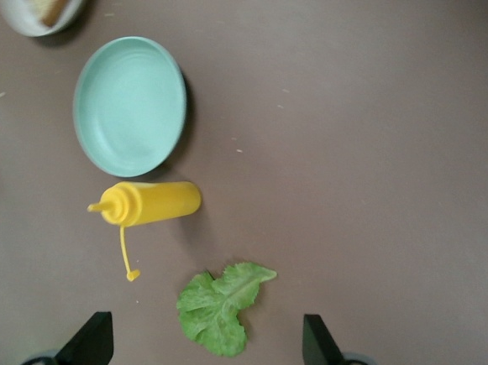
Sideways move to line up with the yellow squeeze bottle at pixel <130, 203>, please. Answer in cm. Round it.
Something like 9 cm left.
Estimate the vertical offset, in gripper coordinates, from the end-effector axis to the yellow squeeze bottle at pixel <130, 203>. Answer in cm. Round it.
It's 4 cm up.
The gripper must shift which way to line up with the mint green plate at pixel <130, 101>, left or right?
The answer is left.
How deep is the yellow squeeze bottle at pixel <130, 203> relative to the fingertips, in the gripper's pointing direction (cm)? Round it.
Something like 17 cm.
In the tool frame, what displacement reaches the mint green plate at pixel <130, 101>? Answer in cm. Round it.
Move the gripper 14 cm left, 17 cm up and 35 cm forward.
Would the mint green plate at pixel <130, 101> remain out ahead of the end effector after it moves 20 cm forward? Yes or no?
yes
